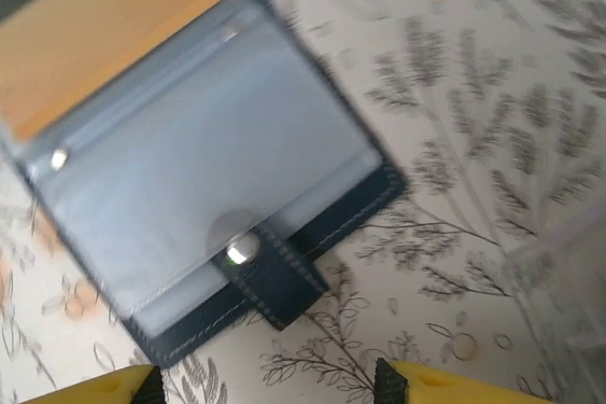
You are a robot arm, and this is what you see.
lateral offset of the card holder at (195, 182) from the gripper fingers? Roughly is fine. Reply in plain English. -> 25 millimetres left to line up with the card holder at (195, 182).
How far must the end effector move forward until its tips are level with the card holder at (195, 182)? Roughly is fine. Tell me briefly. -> Looks like 68 millimetres.
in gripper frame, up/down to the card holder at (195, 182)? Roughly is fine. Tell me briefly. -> A correction of 23 millimetres up.
